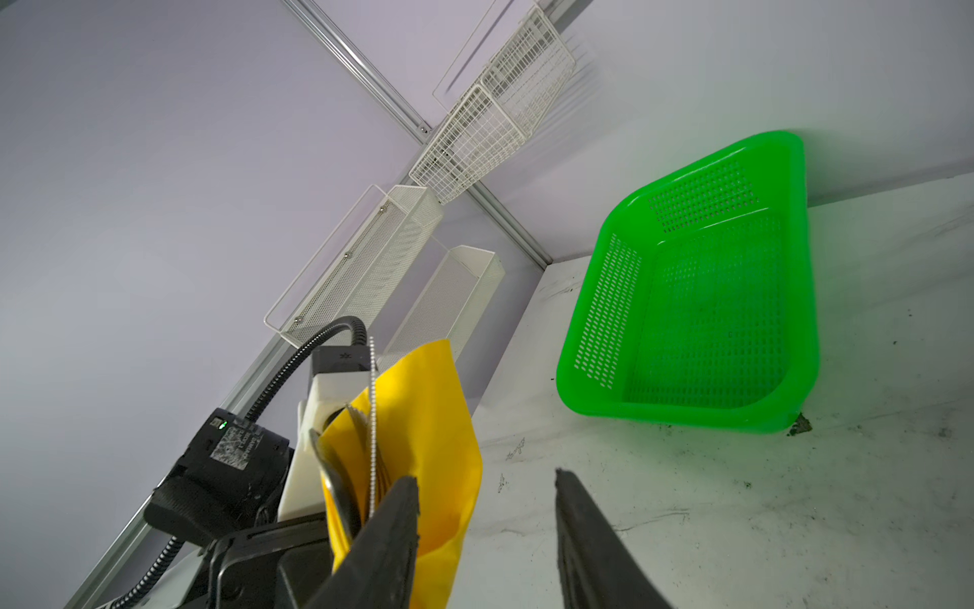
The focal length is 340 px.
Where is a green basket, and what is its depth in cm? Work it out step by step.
Pixel: (691, 343)
Edges: (589, 265), (812, 286)
Size in pixels = sqrt((812 - 589)**2 + (286 - 265)**2) = 224 px
True size ~ 27.9 cm
Distance from the camera = focal length * true size / size in pixels = 340 * 27.9 / 224 = 42.3 cm
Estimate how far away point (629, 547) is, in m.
0.37
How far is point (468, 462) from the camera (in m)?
0.12
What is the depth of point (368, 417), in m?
0.13
